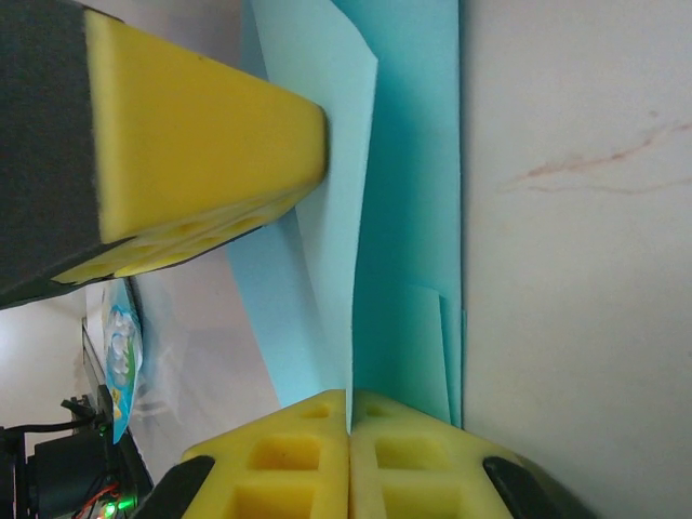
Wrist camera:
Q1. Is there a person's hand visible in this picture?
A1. No, there is no person's hand in view.

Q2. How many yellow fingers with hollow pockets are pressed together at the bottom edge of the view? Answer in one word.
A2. Two

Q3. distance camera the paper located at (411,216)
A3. 85 mm.

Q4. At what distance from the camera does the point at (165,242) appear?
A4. 80 mm.

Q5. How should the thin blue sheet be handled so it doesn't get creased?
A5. Grip it gently near an edge and move it slowly so it doesn't bend sharply.

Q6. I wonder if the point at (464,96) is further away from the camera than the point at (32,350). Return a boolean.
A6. False

